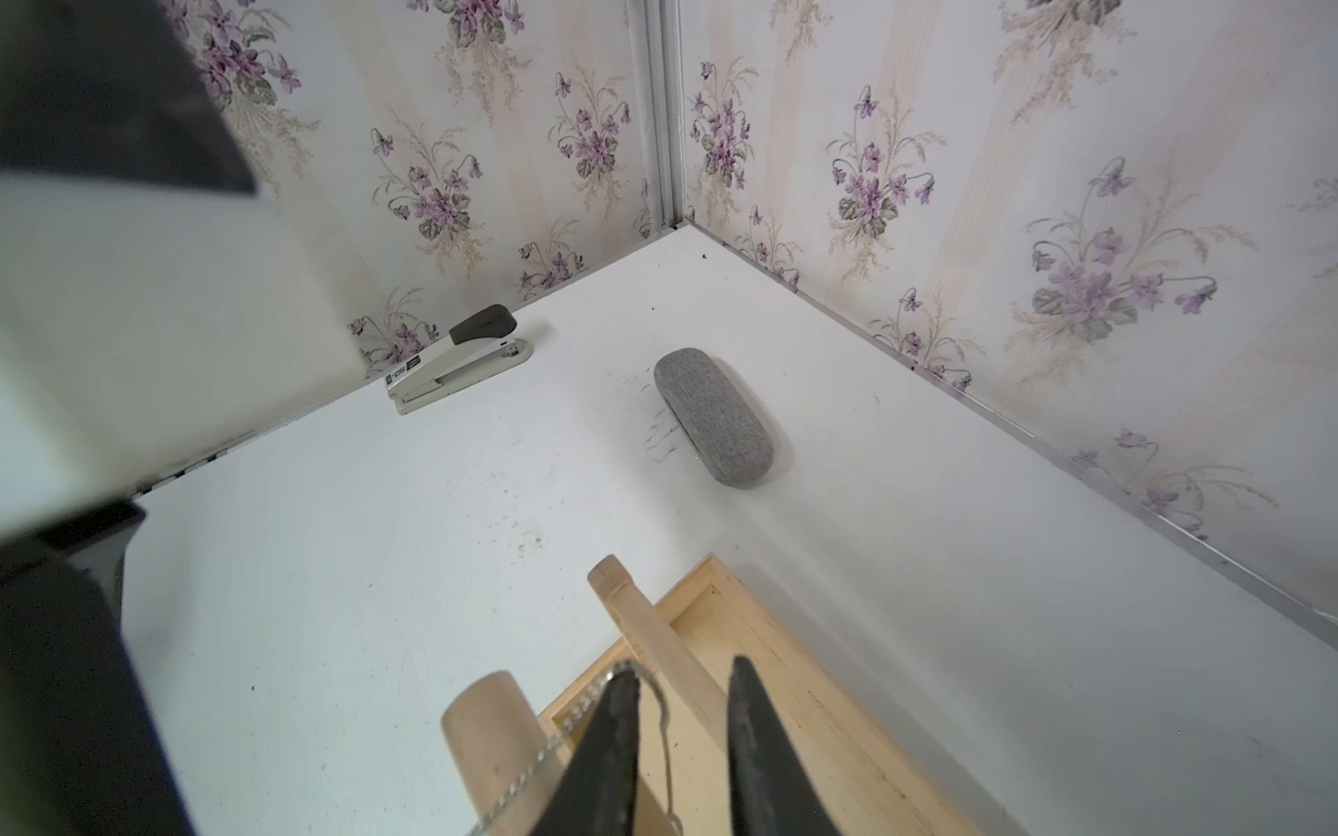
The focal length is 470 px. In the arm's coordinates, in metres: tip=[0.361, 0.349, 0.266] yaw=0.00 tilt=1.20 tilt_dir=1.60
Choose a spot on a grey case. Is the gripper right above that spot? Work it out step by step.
Grey case: pixel (714, 415)
Where the gripper would land: (701, 806)
Error right in the picture: about 0.021 m
Error up in the picture: about 0.261 m
Picture right, in the arm's axes = (cos(yaw), sin(yaw)) = (cos(0.00), sin(0.00)) = (1.000, 0.000)
Picture up, in the arm's axes = (-sin(yaw), cos(yaw)) = (0.000, 1.000)
Move = error right * picture right + error up * picture up = 0.021 * (1.000, 0.000) + 0.261 * (0.000, 1.000) = (0.021, 0.261) m
New position = tip + move = (0.361, 0.349) + (0.021, 0.261) = (0.382, 0.610) m
Distance to move = sqrt(0.021^2 + 0.261^2) = 0.262 m
Lined up (within 0.02 m)? 0.262 >= 0.02, so no
